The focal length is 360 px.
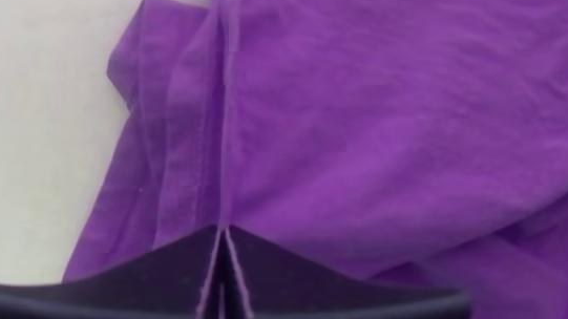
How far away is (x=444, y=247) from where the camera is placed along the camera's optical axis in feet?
0.47

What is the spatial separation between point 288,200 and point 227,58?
62mm

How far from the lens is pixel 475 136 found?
0.15 m

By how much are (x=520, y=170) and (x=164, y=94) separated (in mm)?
165

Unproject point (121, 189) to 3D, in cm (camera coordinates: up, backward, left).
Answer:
(-1.3, -14.2, 6.8)

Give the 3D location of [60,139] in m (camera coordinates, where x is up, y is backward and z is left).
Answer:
(0.009, -0.143, 0.102)

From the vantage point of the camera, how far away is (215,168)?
0.444ft

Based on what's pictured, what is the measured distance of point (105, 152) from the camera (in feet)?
0.48

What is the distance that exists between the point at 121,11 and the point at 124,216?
0.10m

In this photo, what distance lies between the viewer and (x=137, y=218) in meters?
0.14

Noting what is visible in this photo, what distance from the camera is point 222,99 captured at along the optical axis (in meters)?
0.14

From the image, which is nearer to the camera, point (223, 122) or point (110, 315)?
point (110, 315)

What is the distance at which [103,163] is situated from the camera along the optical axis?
0.15m

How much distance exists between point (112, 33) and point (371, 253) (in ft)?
0.49

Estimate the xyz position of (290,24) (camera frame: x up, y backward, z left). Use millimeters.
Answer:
(59, -153, -4)

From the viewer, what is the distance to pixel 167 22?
140 millimetres

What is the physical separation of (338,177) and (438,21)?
0.311 ft

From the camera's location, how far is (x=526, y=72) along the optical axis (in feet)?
0.51

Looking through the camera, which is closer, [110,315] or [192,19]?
[110,315]

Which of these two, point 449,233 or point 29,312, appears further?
point 449,233

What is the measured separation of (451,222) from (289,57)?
0.10 m
